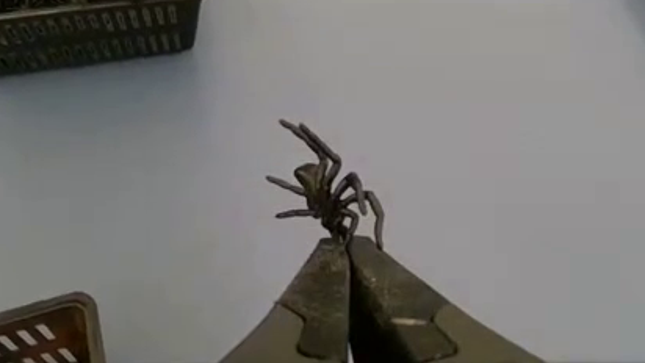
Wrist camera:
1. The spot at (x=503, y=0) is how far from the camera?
Relative to the camera, the spot at (x=503, y=0) sits at a depth of 36.2 centimeters.
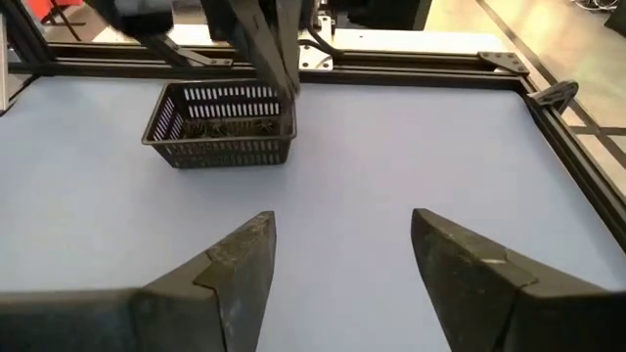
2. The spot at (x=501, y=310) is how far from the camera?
Relative to the camera, the spot at (x=501, y=310) sits at a depth of 6.3 centimeters.
